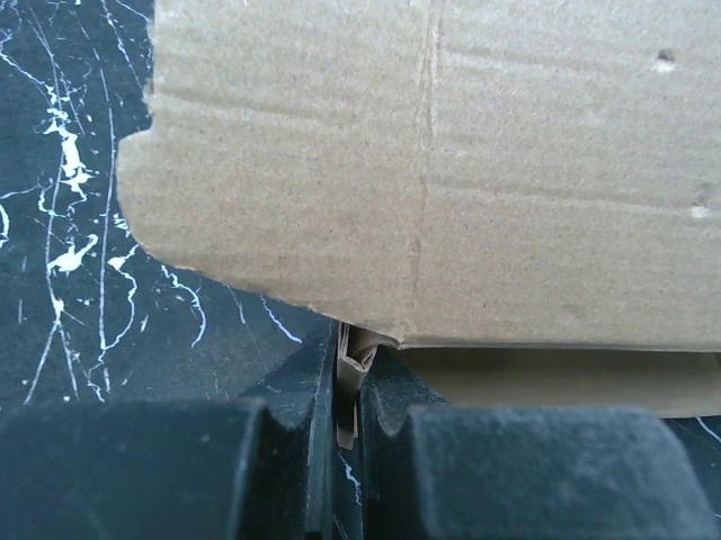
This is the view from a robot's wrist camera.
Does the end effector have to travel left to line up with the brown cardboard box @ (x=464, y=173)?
nope
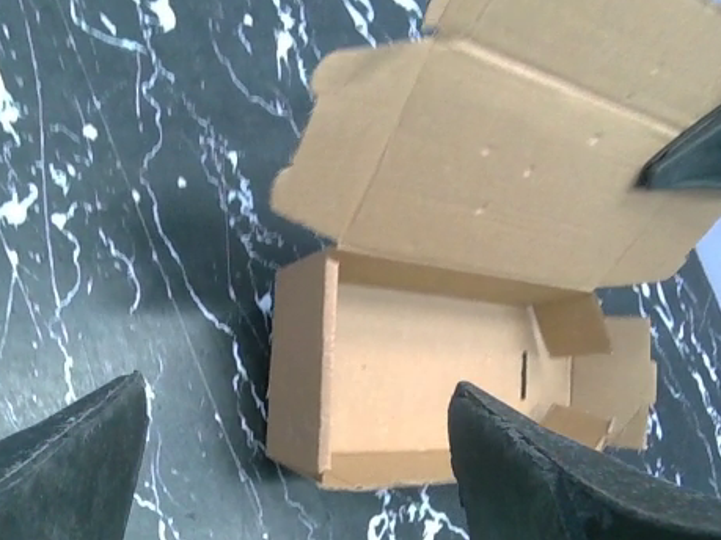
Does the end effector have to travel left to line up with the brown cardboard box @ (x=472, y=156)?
nope
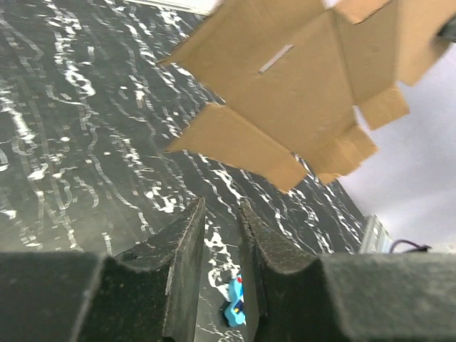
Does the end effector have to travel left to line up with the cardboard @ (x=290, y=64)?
nope
